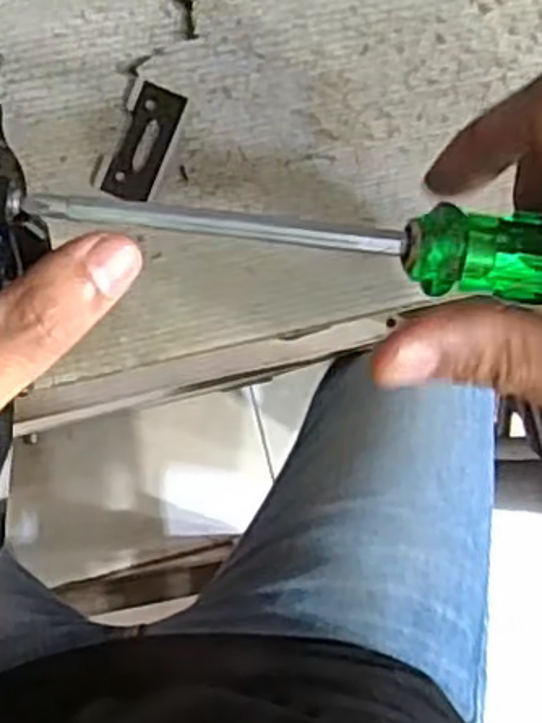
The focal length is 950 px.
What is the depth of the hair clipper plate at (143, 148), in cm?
31.4
